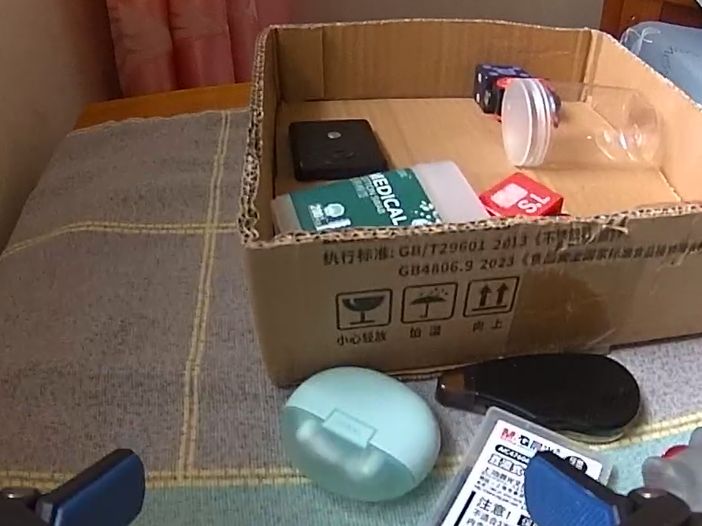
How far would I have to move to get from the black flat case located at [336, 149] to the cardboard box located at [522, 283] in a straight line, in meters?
About 0.153m, straight-line.
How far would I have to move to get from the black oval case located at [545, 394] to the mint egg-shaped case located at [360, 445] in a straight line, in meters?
About 0.080m, straight-line.
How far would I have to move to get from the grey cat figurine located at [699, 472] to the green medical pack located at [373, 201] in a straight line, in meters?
About 0.162m, straight-line.
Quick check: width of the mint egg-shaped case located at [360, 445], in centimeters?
Looks like 5.9cm.
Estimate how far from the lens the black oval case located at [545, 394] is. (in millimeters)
Roughly 224mm from the viewpoint.
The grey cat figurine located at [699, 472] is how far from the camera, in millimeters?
162mm or so.
